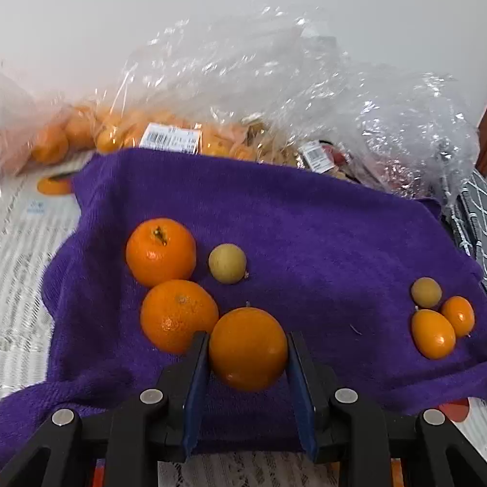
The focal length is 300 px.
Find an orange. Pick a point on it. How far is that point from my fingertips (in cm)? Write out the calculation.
Where the fingertips would meet: at (246, 341), depth ≈ 13.1 cm
Orange: at (178, 309), depth ≈ 13.8 cm
Forward = object depth − fingertip depth = 13.8 − 13.1 = 0.7 cm
Right of the fingertips ≈ -3.2 cm
Down from the fingertips ≈ -1.3 cm
Total distance = √(forward² + right² + down²) = √(0.7² + (-3.2)² + (-1.3)²) = 3.5 cm
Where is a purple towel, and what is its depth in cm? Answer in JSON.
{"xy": [336, 252], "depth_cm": 24.4}
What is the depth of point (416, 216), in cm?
29.2
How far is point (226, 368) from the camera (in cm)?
10.2
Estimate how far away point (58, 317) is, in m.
0.11
